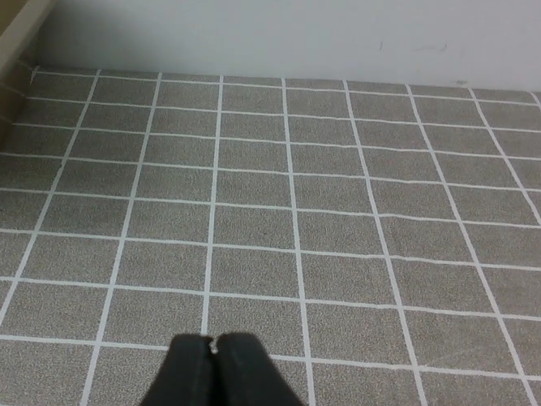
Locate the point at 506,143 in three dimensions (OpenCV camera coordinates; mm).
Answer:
(161, -41, 530)

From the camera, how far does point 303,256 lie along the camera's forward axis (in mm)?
405

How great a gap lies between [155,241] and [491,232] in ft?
0.636

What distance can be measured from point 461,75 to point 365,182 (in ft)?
0.563

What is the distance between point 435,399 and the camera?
334mm

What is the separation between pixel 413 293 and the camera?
1.280ft

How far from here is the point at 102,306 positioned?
0.357m

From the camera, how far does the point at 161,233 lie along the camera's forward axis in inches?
16.10

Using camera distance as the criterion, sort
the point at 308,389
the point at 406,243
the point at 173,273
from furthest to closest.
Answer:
1. the point at 406,243
2. the point at 173,273
3. the point at 308,389

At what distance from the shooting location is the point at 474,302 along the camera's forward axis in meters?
0.389

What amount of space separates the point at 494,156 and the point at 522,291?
13.9 centimetres

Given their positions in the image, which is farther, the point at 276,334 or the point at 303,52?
the point at 303,52

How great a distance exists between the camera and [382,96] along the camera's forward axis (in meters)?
0.574

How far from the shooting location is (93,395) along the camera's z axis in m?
0.312

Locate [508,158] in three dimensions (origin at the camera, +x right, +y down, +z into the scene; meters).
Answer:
(0.157, -0.030, 0.513)

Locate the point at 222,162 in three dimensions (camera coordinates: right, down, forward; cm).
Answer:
(-3.1, -2.6, 47.5)

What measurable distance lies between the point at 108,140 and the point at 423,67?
256 millimetres

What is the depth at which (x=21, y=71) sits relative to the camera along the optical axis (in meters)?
0.466

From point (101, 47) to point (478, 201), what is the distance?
11.79 inches

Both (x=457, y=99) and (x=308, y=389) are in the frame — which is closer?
(x=308, y=389)

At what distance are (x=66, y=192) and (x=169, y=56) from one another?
0.181 m

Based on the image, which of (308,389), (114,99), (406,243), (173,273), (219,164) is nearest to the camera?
(308,389)

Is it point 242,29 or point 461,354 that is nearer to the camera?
point 461,354
